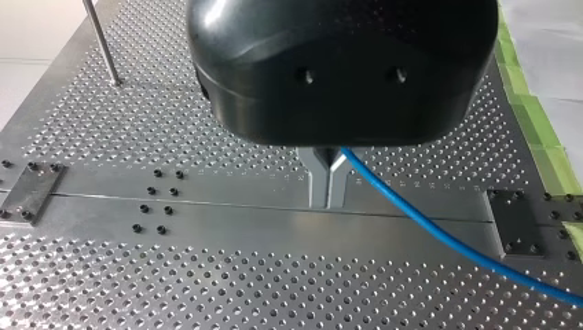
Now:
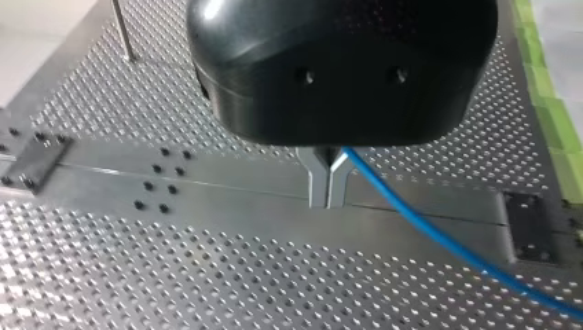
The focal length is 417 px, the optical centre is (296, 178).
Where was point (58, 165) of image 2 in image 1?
[53, 195]
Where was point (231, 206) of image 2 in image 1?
[229, 223]
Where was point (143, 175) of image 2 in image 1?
[139, 198]
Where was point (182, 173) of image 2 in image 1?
[177, 194]
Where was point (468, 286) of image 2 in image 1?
[462, 284]
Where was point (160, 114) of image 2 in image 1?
[150, 136]
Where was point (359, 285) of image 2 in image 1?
[358, 291]
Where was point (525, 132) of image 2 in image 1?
[505, 130]
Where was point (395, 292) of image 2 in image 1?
[393, 295]
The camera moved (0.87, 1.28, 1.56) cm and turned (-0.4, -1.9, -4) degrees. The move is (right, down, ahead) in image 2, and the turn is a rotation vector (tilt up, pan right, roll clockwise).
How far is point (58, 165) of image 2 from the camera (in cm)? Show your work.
Same point in image 1: (53, 195)
Lens distortion: small
Without the rotation = (53, 195) rotated by (0.4, 1.9, 4) degrees = (71, 176)
Shift in x = 71 - 58 = 13 px
Pixels from centre = 71 - 296 = -225 px
Depth = (focal length · move right - pixels from centre · move ahead) / shift = (417 · 0.87 - (-225) · 1.56) / 13 = (362.79 - (-351)) / 13 = 713.79 / 13 = 54.9 cm
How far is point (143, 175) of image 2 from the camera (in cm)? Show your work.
Same point in image 1: (139, 198)
Lens distortion: small
Without the rotation = (139, 198) rotated by (0.4, 1.9, 4) degrees = (154, 184)
Shift in x = 154 - 143 = 11 px
Pixels from centre = 154 - 296 = -142 px
Depth = (focal length · move right - pixels from centre · move ahead) / shift = (417 · 0.87 - (-142) · 1.56) / 11 = (362.79 - (-221.52)) / 11 = 584.31 / 11 = 53.1 cm
